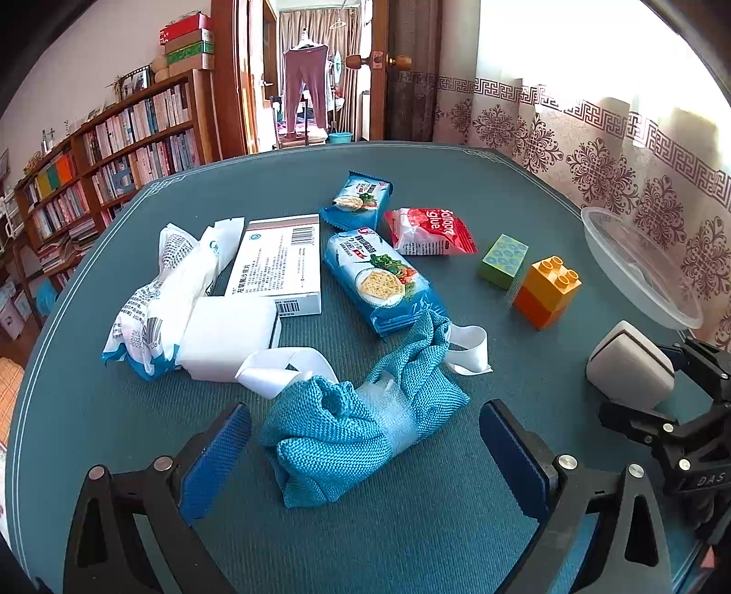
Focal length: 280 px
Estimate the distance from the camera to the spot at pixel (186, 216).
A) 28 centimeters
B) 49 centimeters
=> A
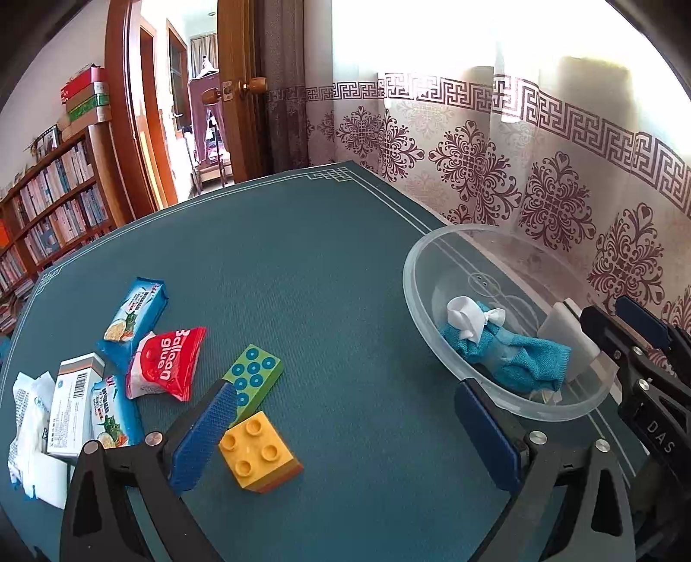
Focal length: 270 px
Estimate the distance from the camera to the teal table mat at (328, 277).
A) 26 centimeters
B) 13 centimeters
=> A
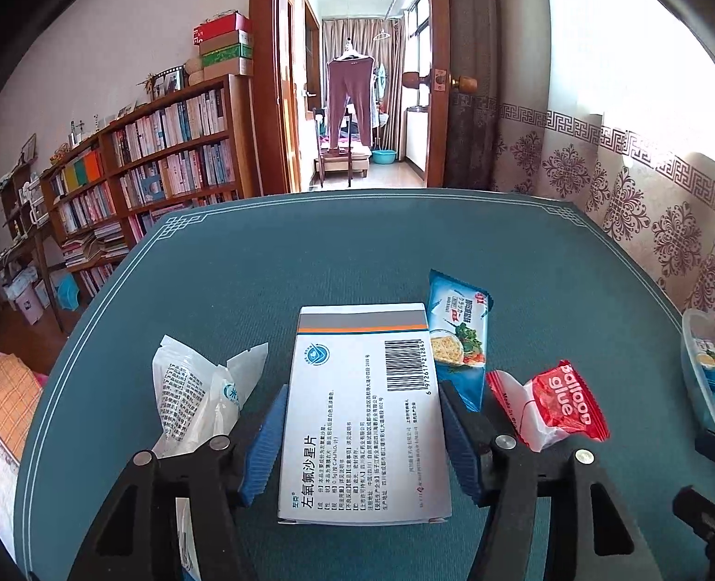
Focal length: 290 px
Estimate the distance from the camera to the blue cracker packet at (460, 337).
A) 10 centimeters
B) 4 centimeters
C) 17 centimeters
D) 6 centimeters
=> C
